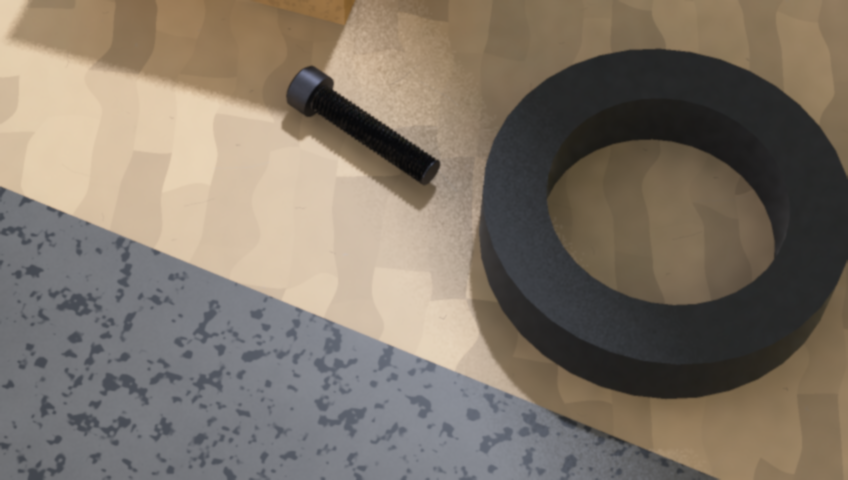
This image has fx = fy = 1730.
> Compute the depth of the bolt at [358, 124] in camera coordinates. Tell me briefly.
Approximately 22.3 inches.
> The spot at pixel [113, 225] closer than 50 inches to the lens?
yes
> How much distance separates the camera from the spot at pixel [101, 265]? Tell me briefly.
Approximately 21.6 inches.
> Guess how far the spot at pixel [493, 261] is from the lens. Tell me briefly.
Estimated at 21.0 inches.
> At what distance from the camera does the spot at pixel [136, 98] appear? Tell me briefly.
Estimated at 23.0 inches.
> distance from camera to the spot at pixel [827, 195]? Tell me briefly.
About 21.3 inches from the camera.
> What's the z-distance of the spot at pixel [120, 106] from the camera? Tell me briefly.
22.9 inches.
